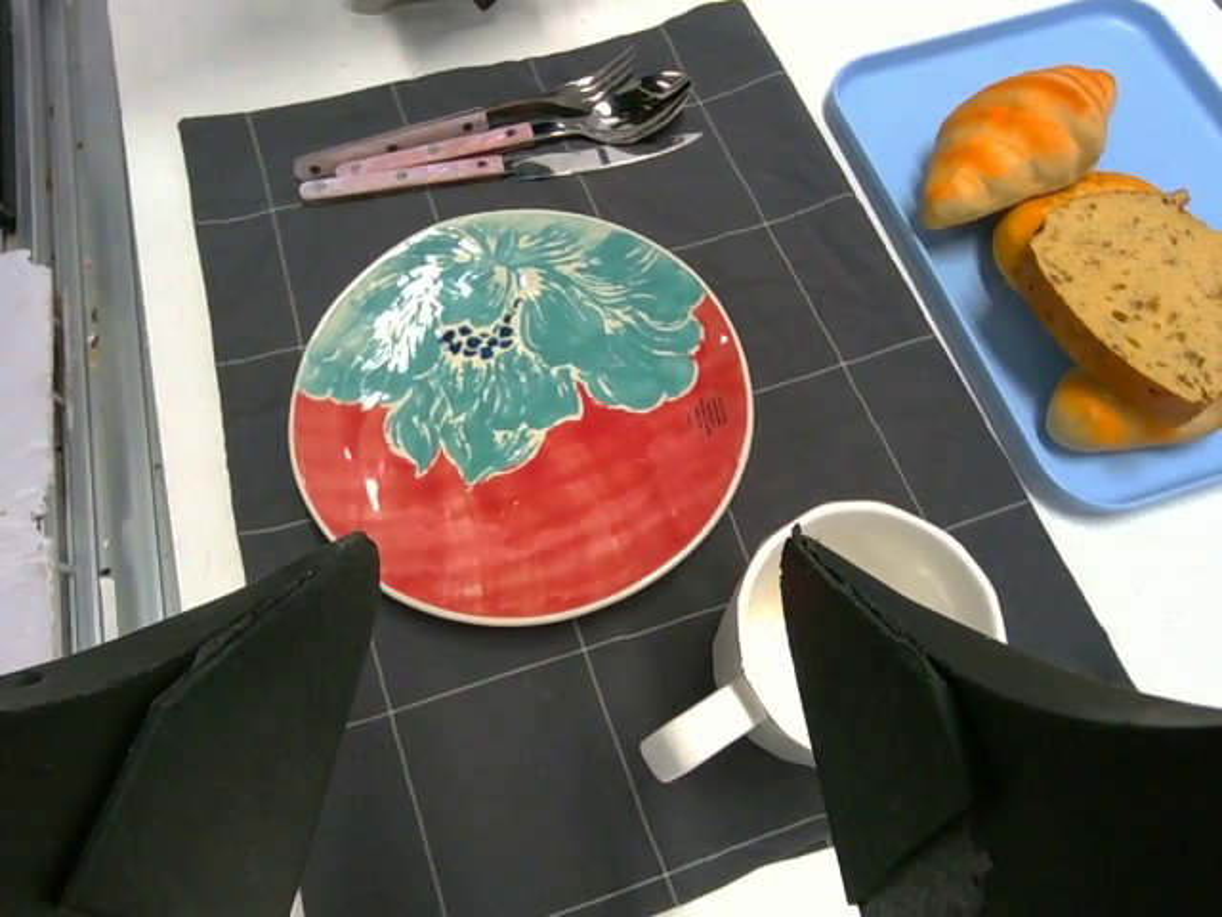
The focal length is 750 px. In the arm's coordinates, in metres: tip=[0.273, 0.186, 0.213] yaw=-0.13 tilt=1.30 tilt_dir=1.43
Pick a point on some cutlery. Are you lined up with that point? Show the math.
Cutlery: at (600, 157)
Going straight down, the gripper lands at: (586, 685)
Offset right in the image ≈ 0.003 m
Offset up in the image ≈ 0.299 m
Image right, in the arm's axes = (cos(yaw), sin(yaw)) = (cos(-0.13), sin(-0.13)) = (0.992, -0.130)
Image up, in the arm's axes = (-sin(yaw), cos(yaw)) = (0.130, 0.992)
Move = offset right × image right + offset up × image up = 0.003 × (0.992, -0.130) + 0.299 × (0.130, 0.992) = (0.042, 0.296) m
Goal = tip + move = (0.273, 0.186) + (0.042, 0.296) = (0.315, 0.482) m
Length of the move = √(0.042² + 0.296²) = 0.299 m
Lined up (within 0.02 m)? 0.299 ≥ 0.02, so no
